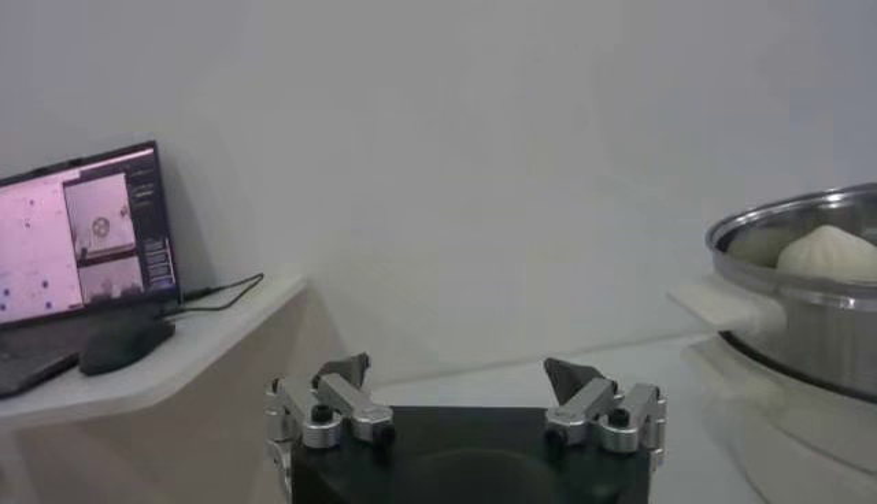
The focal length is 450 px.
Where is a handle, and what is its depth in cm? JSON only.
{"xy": [735, 310], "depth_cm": 30.1}
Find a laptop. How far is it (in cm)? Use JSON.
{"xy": [89, 282], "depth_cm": 69.0}
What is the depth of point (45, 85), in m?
0.696
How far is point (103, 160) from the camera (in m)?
0.689
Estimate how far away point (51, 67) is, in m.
0.690
